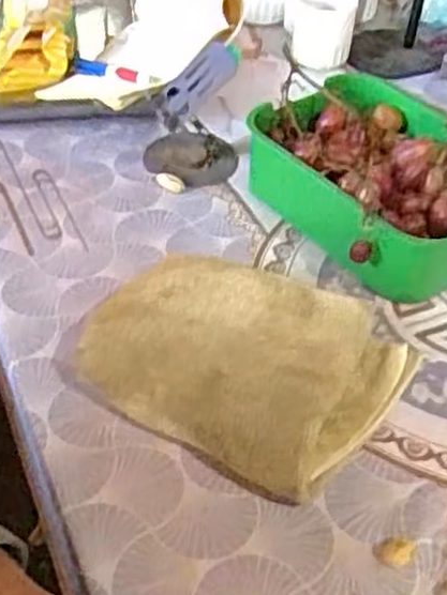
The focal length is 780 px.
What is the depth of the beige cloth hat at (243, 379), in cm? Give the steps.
Edges: (114, 289), (372, 433)
Real span ≈ 20.4 cm
Span in the image = √((372 - 114)² + (433 - 289)²) = 295 px
Depth = focal length × real span / span in the image = 780 × 20.4 / 295 = 53.9 cm
